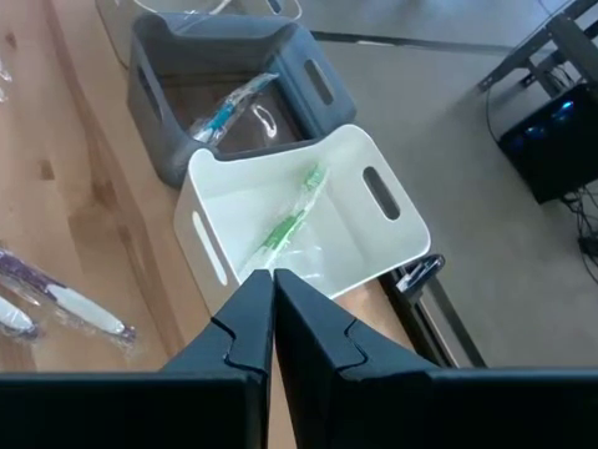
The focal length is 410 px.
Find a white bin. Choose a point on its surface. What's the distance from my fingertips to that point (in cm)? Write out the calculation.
Where the fingertips would meet: at (281, 289), depth ≈ 10.9 cm
White bin: at (353, 243), depth ≈ 41.9 cm
Forward = object depth - fingertip depth = 41.9 - 10.9 = 31.0 cm
Right of the fingertips ≈ 10.5 cm
Down from the fingertips ≈ 0.5 cm
Straight-line distance = √(forward² + right² + down²) = √(31.0² + 10.5² + 0.5²) = 32.7 cm
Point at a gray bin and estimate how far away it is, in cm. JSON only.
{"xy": [198, 54], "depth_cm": 40.7}
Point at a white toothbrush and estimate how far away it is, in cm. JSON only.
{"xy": [18, 272], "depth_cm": 28.6}
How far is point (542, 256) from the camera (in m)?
2.00
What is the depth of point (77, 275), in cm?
30.5
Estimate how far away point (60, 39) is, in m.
0.40
